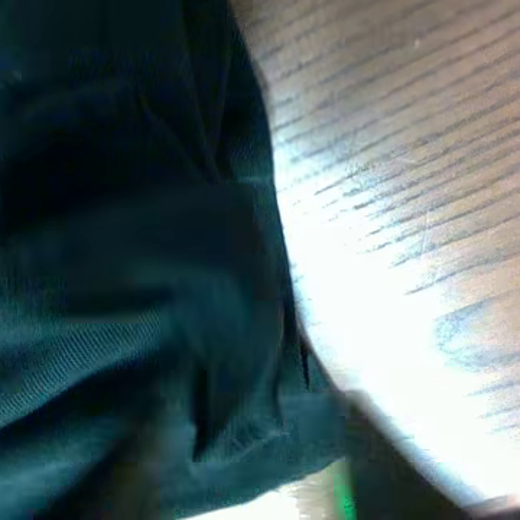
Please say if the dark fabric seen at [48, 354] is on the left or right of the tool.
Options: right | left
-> left
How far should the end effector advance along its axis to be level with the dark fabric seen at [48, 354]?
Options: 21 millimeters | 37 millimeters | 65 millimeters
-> 37 millimeters
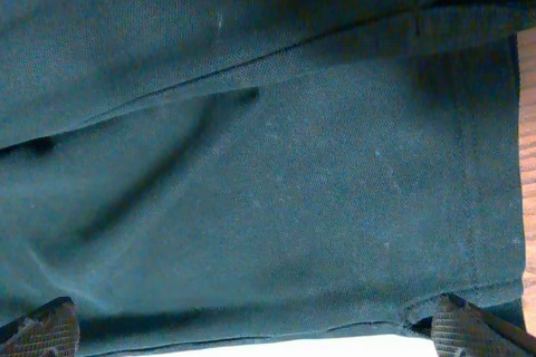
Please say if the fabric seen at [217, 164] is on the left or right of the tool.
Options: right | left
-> left
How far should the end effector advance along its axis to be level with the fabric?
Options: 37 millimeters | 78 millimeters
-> 78 millimeters
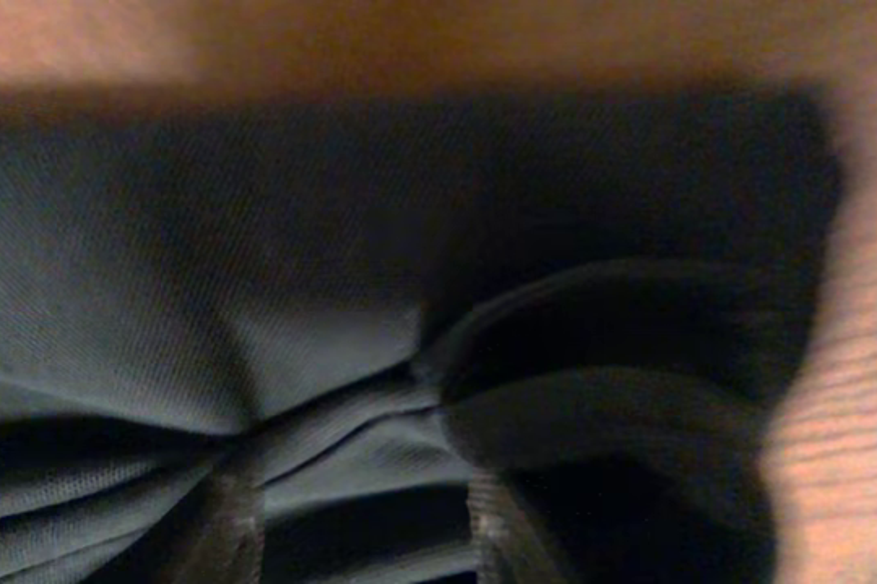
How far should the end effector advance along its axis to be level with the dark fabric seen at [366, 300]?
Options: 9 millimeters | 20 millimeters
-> 20 millimeters
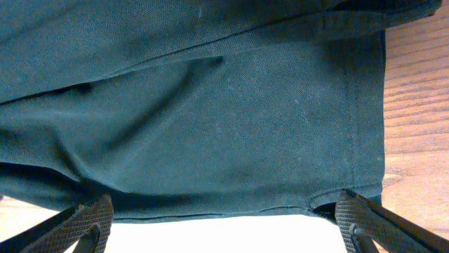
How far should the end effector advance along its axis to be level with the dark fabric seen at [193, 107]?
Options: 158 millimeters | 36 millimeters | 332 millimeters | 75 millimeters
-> 75 millimeters
